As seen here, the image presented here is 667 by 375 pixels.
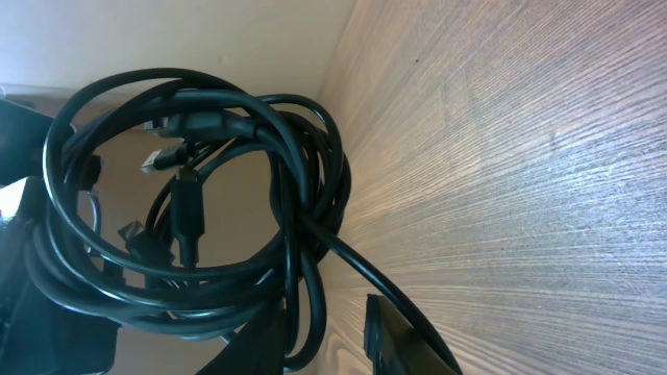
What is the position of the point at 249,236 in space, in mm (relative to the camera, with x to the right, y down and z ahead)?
(-201, 126, 843)

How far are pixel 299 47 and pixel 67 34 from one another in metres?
0.445

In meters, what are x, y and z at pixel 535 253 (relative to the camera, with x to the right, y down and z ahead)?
(0.130, 0.043, 0.213)

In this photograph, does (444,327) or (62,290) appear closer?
(62,290)

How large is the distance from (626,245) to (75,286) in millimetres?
230

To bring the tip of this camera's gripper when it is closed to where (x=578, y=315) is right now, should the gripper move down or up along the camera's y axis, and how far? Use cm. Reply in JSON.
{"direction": "down", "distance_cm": 3.6}

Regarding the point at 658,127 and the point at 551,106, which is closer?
the point at 658,127

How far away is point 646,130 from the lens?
0.155 meters

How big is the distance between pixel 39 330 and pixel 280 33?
0.649m

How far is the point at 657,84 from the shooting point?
152mm

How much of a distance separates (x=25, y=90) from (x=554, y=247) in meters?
1.090

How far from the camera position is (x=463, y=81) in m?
0.290

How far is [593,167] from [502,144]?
0.069 meters

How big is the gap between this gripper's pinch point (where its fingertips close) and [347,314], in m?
0.528

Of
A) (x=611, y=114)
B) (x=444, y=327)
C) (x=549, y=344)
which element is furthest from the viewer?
(x=444, y=327)

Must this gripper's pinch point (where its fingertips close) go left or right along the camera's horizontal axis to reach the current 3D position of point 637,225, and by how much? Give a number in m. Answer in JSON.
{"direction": "right", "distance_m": 0.145}

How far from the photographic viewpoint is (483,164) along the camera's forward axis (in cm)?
26.3

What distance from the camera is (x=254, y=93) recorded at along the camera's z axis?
0.859 metres

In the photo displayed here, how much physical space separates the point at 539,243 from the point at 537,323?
0.050 m

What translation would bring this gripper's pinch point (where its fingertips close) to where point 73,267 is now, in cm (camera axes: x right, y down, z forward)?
(-7.9, -1.0, 0.9)

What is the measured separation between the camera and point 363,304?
513 millimetres

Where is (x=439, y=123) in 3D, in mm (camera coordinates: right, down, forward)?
(105, -61, 324)

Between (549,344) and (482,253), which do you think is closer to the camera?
(549,344)

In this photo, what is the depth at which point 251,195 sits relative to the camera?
2.860 ft

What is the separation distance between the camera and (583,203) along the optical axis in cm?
18.3

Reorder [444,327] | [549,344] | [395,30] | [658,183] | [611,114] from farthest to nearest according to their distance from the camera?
[395,30]
[444,327]
[549,344]
[611,114]
[658,183]

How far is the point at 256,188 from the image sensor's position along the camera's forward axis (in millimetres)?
879
